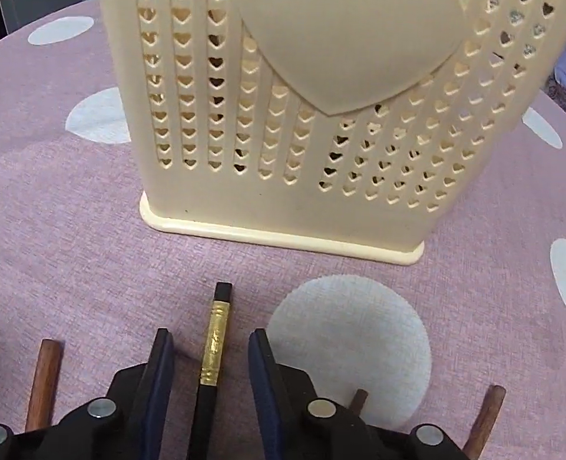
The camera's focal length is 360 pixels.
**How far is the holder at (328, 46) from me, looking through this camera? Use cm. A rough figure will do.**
about 8 cm

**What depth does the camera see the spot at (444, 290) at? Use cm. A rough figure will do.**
about 16 cm

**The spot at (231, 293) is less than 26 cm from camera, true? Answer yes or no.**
yes

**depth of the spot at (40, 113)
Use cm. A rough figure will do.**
about 19 cm

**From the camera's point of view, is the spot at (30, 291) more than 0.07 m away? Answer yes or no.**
yes

